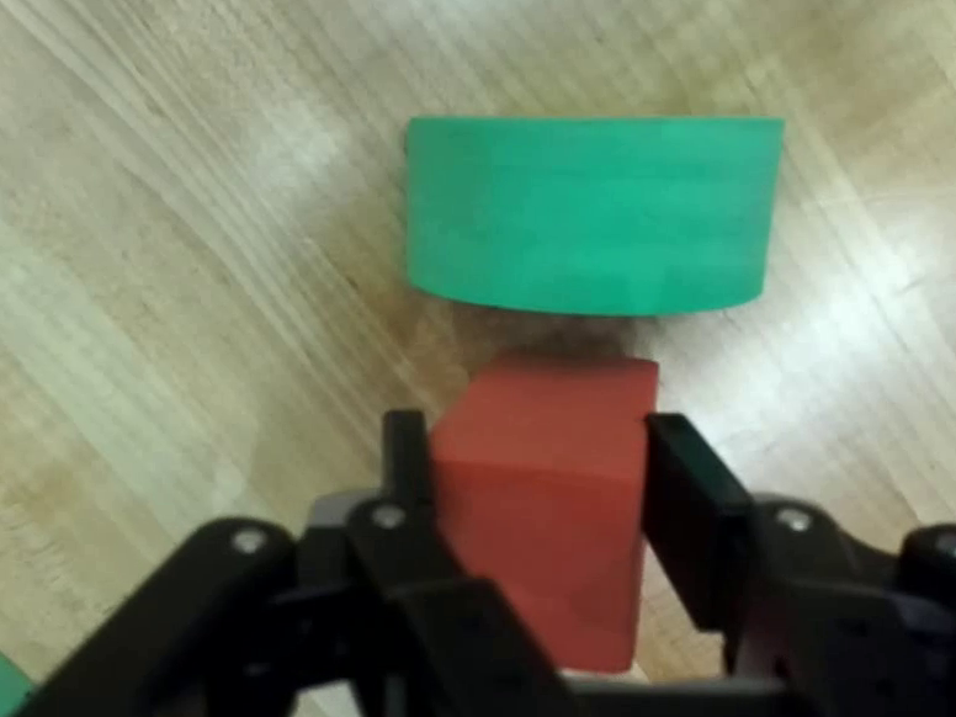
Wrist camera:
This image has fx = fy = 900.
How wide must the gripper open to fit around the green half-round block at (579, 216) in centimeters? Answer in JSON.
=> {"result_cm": 3.7}
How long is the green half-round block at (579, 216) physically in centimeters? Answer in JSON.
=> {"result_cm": 7.5}
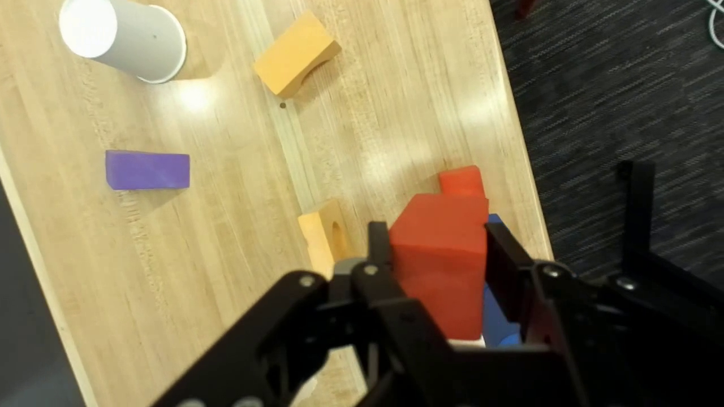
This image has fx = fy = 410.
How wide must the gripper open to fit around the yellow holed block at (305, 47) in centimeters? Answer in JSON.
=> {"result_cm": 4.1}
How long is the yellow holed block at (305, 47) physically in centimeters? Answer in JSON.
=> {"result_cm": 7.5}
